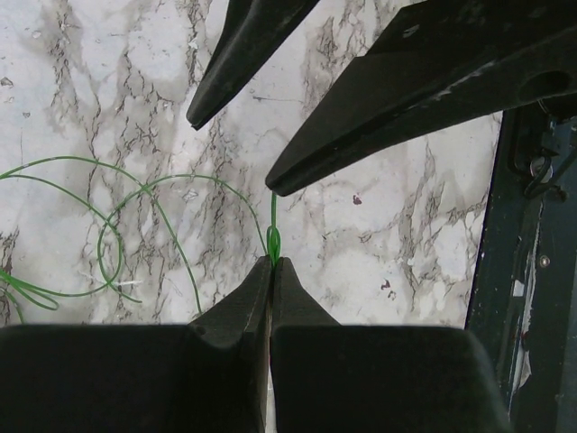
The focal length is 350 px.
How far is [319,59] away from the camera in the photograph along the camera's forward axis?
1.034 ft

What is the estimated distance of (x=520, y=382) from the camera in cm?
34.5

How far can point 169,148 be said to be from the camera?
0.271m

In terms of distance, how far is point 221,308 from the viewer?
0.298ft

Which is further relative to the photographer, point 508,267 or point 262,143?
point 508,267

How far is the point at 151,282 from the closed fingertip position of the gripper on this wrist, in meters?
0.148

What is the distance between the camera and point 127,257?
25.6cm

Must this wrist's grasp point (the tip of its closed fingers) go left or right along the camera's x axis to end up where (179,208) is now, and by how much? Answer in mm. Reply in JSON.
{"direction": "left", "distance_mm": 78}

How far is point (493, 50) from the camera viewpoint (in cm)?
7.2

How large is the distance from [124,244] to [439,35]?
0.240 metres

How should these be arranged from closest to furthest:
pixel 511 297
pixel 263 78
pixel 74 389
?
pixel 74 389, pixel 263 78, pixel 511 297

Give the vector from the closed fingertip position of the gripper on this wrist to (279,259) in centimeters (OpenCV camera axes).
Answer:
(0.2, -0.4, -1.0)

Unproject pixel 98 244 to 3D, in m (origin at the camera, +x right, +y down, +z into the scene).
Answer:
(-0.138, 0.017, 0.251)

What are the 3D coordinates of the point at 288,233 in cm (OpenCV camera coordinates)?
(-0.2, 1.0, 29.3)

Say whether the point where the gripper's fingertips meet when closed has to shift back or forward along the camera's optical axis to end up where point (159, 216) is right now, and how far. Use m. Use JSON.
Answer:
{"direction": "forward", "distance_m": 0.115}

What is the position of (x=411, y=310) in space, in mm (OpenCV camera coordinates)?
(109, 81, 319)

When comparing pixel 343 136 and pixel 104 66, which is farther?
pixel 104 66

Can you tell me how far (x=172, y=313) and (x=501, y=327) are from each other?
0.311m

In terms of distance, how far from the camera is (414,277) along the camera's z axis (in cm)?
32.3

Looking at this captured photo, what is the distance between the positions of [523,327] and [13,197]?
456 mm

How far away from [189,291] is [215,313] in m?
0.191

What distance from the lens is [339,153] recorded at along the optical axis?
0.338ft

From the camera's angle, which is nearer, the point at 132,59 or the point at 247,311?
the point at 247,311

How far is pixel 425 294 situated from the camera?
12.81 inches

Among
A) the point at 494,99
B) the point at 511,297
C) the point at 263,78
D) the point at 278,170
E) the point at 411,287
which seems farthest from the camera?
the point at 511,297

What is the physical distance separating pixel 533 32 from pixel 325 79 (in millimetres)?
263

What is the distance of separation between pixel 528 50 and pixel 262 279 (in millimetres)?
90
